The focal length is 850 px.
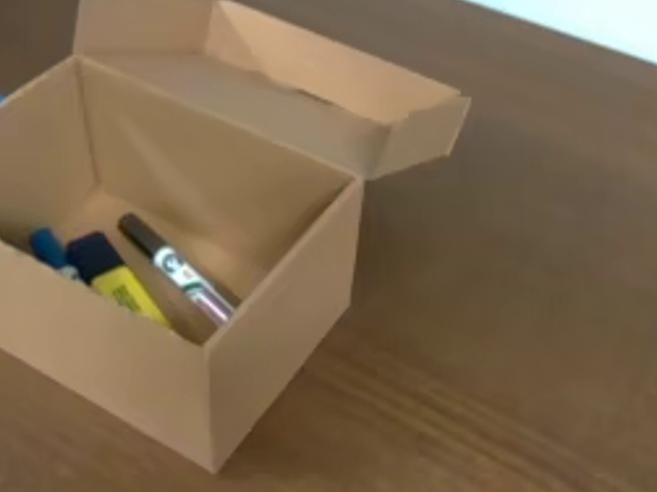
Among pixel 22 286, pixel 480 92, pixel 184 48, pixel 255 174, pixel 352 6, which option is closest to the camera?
pixel 22 286

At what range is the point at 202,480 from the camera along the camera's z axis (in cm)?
41.7

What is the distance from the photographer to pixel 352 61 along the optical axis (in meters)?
0.56

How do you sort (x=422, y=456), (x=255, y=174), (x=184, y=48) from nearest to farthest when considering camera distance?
1. (x=422, y=456)
2. (x=255, y=174)
3. (x=184, y=48)

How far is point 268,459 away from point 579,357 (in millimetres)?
189

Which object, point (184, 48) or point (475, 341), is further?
point (184, 48)

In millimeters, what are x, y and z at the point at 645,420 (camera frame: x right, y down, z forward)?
(172, 95, 458)

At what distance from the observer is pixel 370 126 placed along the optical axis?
0.54m

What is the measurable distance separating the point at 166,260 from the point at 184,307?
1.23 inches

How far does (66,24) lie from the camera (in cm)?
69.2

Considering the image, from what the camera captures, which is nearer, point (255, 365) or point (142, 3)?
point (255, 365)

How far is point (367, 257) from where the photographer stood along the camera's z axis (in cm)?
53.0

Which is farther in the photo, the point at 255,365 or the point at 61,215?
the point at 61,215

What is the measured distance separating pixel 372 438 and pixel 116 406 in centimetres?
13.3

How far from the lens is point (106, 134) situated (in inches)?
20.34

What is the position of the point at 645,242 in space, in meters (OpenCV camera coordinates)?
(0.207, -0.002, 0.554)

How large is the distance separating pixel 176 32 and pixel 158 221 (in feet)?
0.43

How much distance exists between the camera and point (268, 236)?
0.49m

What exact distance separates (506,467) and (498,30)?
1.378 feet

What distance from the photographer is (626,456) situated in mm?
440

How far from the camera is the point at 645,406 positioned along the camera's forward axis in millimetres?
463

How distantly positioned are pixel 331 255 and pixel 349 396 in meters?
0.08

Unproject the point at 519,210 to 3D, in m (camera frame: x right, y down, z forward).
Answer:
(0.128, -0.023, 0.570)
